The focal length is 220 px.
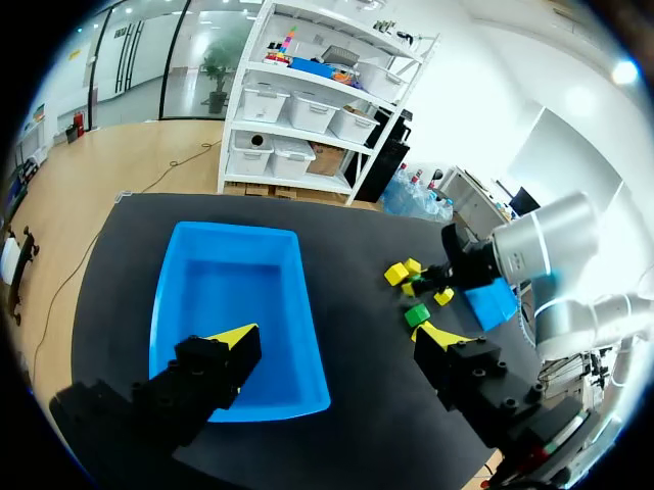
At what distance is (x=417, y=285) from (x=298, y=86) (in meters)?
1.776

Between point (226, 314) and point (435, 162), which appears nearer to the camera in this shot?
point (226, 314)

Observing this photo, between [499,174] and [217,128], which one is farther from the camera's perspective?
[499,174]

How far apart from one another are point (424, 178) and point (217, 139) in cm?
244.8

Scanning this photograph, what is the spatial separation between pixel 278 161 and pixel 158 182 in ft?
3.374

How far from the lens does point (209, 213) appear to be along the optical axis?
0.342 meters

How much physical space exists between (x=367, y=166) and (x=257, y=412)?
1801 mm

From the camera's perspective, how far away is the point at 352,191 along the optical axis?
1.862 metres

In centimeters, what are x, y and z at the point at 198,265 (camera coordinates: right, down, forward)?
(-20.3, 2.4, 27.0)

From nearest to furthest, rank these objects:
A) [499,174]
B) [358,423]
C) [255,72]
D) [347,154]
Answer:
[358,423]
[255,72]
[347,154]
[499,174]

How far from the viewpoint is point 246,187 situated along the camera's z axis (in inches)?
60.13

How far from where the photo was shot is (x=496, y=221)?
88.61 inches

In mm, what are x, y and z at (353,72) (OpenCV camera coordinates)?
(117, -1291, 1177)

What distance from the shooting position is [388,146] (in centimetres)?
166.7

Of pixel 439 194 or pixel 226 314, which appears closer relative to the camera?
pixel 226 314

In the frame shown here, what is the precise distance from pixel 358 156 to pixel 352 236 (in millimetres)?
1702

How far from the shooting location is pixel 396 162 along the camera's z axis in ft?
6.003

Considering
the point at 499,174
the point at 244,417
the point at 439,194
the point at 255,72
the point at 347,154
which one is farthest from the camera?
the point at 499,174

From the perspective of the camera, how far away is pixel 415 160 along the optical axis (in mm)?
2194

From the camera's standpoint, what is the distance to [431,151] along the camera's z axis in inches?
84.48

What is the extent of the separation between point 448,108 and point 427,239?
83.54 inches

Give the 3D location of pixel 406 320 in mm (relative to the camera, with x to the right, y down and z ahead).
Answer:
(126, 128, 364)

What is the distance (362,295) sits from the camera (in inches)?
14.31
